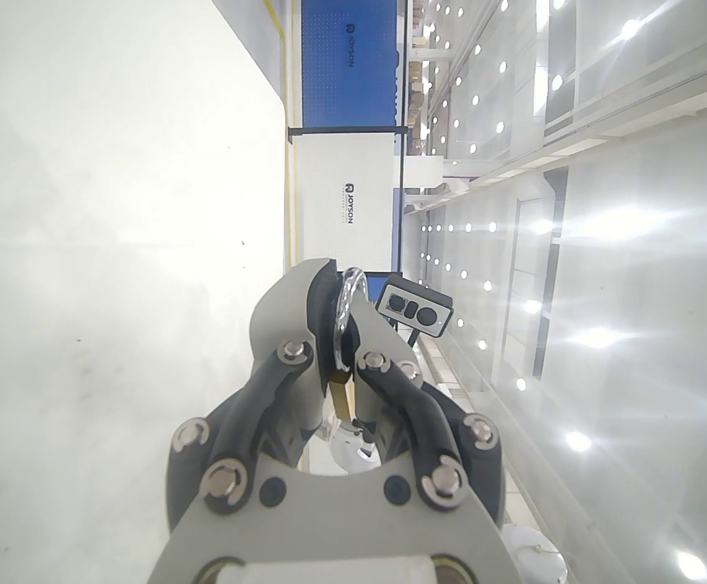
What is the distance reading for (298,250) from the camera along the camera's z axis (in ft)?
10.712

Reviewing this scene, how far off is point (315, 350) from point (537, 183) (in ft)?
17.425

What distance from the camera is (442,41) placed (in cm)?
473.3

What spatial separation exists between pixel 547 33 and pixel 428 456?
18.132 ft

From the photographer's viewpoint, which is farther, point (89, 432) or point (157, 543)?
point (157, 543)

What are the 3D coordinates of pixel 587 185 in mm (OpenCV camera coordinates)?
(2963, -1351, 3657)

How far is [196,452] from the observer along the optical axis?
68 mm

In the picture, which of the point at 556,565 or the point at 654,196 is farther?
the point at 654,196

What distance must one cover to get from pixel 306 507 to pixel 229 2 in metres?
2.516

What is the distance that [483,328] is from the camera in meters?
5.676

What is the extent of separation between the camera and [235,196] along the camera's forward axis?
0.413 meters

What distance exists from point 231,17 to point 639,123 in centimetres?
390.4

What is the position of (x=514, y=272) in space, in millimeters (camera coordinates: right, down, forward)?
(2673, -323, 4910)

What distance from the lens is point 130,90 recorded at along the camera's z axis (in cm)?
20.8

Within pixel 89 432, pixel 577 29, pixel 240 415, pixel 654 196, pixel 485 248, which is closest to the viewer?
pixel 240 415

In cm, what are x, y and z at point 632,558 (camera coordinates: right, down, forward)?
(337.2, 321.8, 319.2)

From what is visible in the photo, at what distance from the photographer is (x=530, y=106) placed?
3956 mm

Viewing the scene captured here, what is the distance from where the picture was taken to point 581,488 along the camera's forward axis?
3.911 m

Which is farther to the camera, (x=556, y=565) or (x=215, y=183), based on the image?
(x=556, y=565)

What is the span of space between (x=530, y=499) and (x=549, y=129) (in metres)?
5.521

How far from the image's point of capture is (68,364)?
0.176 m

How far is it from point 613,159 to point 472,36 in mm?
3070

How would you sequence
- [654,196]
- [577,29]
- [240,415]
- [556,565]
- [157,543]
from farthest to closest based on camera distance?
[577,29] → [654,196] → [556,565] → [157,543] → [240,415]
